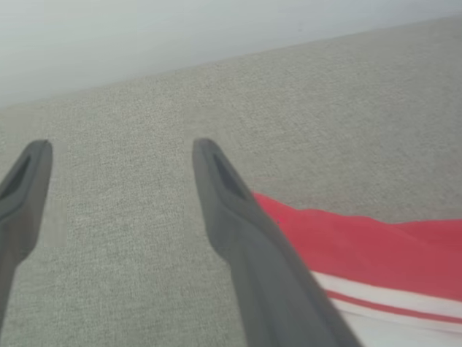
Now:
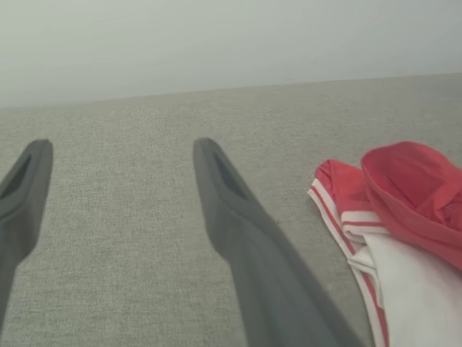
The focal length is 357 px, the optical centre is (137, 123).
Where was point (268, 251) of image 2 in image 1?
on the gripper
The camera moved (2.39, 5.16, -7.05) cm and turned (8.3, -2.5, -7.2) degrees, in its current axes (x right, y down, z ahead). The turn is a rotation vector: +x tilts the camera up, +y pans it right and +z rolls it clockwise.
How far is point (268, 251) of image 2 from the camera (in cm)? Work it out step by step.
Same point in image 1: it moves with the camera, so can't triangulate
Depth ≈ 7.0 cm
